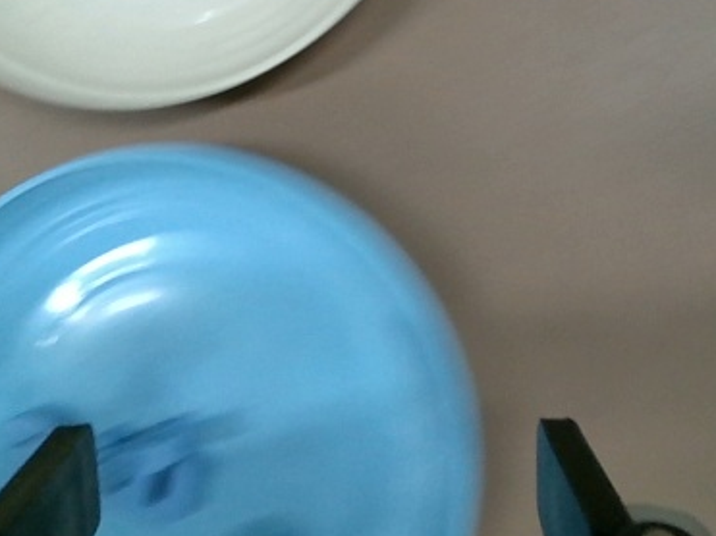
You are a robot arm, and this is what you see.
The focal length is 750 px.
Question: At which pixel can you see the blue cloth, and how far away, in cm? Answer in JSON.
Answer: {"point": null, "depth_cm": null}

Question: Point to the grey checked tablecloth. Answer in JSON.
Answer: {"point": null}

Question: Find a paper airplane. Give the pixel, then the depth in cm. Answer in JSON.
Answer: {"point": null, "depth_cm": null}

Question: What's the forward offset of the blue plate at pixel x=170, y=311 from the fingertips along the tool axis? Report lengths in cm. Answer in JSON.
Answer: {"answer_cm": 10.0}

